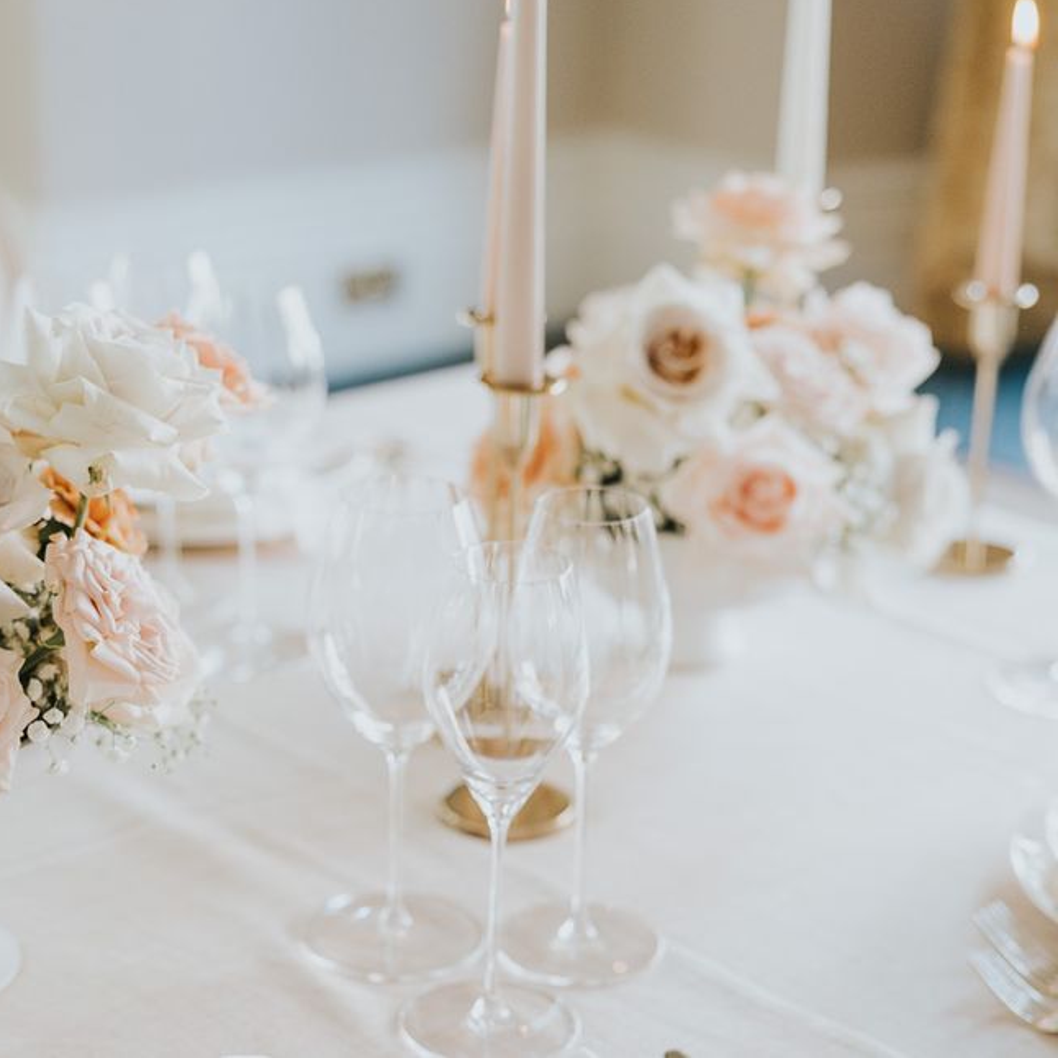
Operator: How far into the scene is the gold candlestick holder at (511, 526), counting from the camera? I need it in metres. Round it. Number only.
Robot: 1.47
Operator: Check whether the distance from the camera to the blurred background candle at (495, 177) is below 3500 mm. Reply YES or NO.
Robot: YES
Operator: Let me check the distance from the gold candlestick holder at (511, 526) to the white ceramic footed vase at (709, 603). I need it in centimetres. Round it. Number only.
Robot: 18
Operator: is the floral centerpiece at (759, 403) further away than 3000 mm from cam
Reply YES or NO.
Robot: NO
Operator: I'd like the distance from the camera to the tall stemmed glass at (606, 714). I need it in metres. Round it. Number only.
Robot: 1.33
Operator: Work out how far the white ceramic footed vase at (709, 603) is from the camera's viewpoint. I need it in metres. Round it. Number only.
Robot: 1.60
